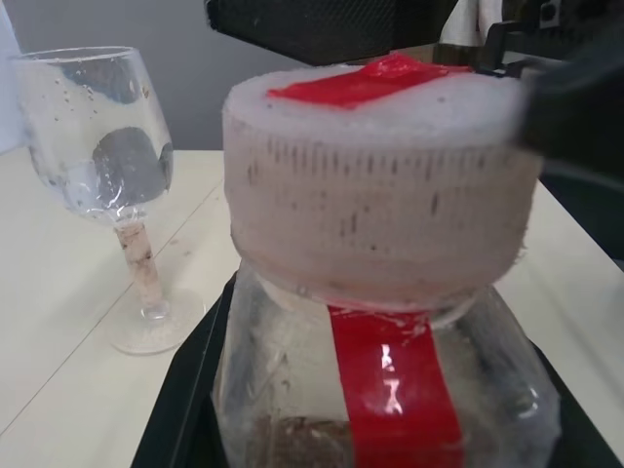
Q1. Judging by depth only, is the surface at [50, 90] nearer to the viewer than the surface at [216, 360]? (yes/no)
A1. no

Q2. Tell me how far into the scene the surface at [484, 158] sits, measured from the camera. Use centimeters. Answer in a sentence.
A2. That's 5.7 cm.

Q3. Depth of the surface at [434, 200] from the viewer? Use centimeters. Tell me briefly.
A3. Looks like 6.1 cm.

Q4. Can you tell how far the surface at [28, 323] is from the camera? Use centimeters. Answer in a sentence.
A4. That's 28.7 cm.

Q5. distance camera the surface at [580, 164]
Use centimeters. Answer in a sentence.
A5. It's about 4.8 cm away.

